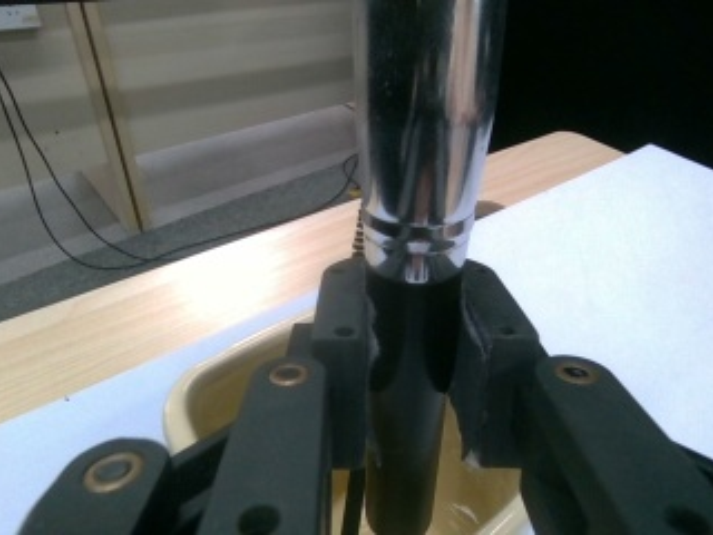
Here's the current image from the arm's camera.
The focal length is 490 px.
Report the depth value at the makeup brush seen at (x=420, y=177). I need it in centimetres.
Along the camera's viewing axis, the makeup brush seen at (x=420, y=177) is 7.0 cm out.
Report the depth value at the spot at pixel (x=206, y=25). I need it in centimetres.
Along the camera's viewing axis, the spot at pixel (x=206, y=25) is 123.6 cm out.
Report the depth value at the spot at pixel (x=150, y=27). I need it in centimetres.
Along the camera's viewing axis, the spot at pixel (x=150, y=27) is 115.7 cm out.
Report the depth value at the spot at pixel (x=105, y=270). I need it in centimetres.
Along the camera's viewing axis, the spot at pixel (x=105, y=270) is 131.6 cm out.
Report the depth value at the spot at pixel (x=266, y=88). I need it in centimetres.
Along the camera's viewing axis, the spot at pixel (x=266, y=88) is 144.9 cm out.
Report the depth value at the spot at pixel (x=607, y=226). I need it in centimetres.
Along the camera's viewing axis, the spot at pixel (x=607, y=226) is 40.1 cm out.
